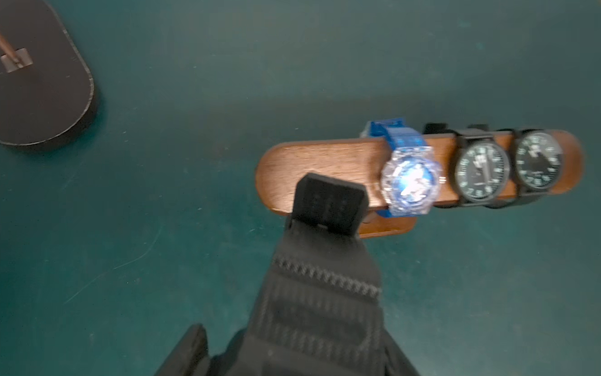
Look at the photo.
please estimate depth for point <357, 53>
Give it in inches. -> 16.8
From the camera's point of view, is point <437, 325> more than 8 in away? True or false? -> true
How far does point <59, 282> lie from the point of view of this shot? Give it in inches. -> 11.1
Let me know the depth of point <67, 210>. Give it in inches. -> 11.9
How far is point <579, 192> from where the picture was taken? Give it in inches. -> 16.4
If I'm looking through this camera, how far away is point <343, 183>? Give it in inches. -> 3.4
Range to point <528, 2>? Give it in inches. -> 20.6
